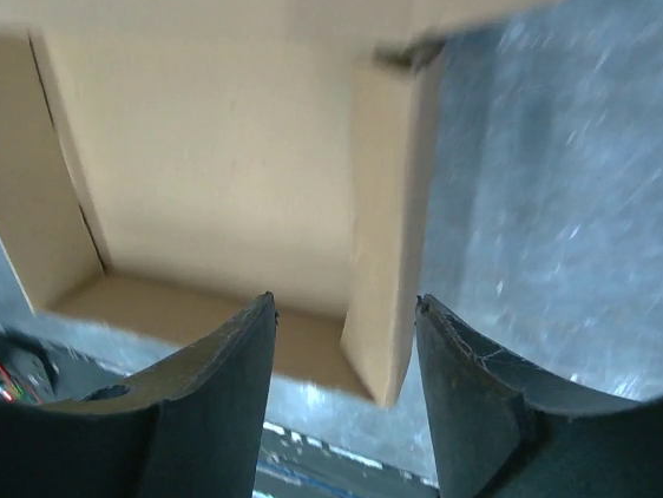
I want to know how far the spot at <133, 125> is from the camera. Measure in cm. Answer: The depth is 29.3 centimeters.
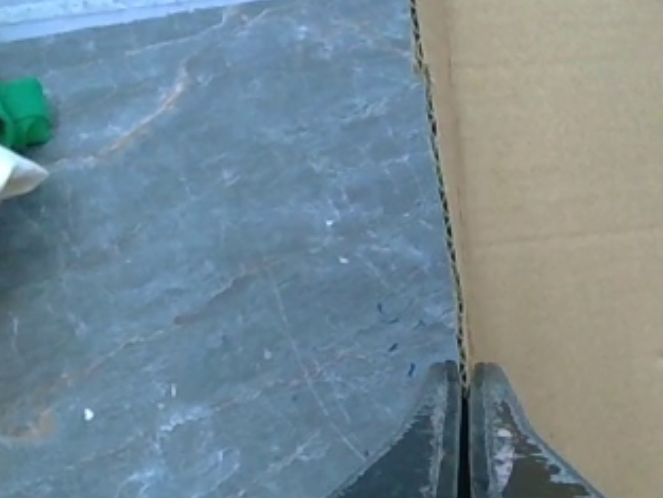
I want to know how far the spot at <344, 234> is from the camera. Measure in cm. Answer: The depth is 39.1 centimeters.
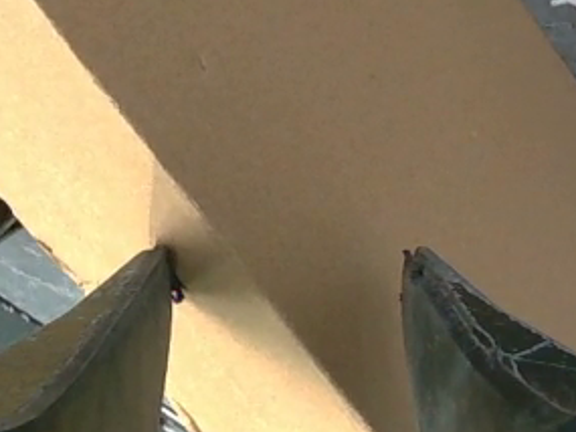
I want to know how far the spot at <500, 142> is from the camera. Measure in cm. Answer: The depth is 22.0 centimeters.
